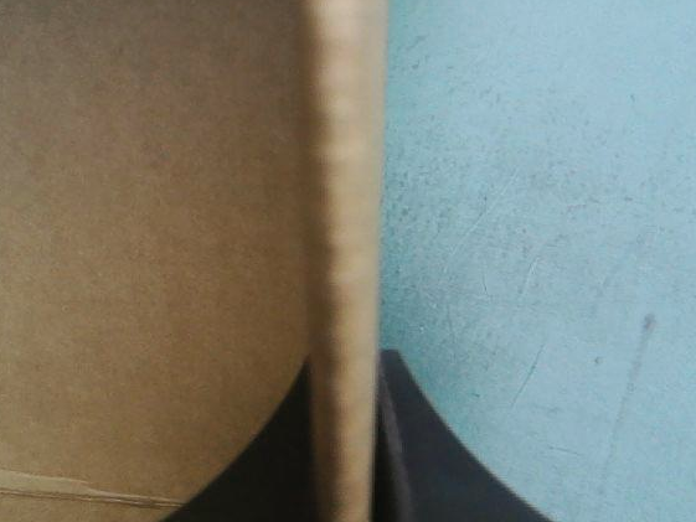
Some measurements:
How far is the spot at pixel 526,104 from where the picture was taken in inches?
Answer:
16.0
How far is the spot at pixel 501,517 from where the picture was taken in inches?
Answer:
2.7
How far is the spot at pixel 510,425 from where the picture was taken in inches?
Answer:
14.2
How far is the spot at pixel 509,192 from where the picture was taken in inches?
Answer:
15.5
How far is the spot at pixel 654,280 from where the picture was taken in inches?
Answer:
14.7
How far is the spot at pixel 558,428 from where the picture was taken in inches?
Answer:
14.1
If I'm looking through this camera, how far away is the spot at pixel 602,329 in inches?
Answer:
14.5
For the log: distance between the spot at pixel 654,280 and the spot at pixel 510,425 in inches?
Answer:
4.9
